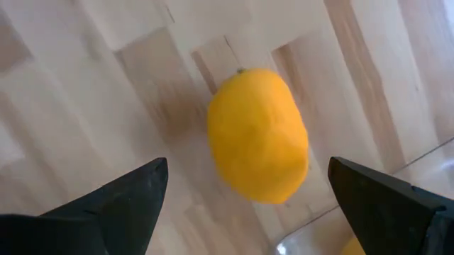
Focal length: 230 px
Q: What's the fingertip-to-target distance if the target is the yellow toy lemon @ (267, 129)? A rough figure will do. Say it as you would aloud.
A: Twenty-one millimetres.
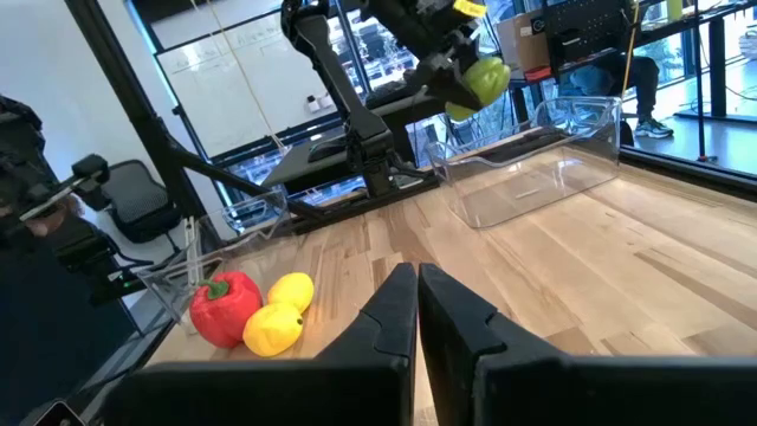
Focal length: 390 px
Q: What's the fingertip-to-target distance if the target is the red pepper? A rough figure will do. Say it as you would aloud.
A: Three hundred eighty-six millimetres.
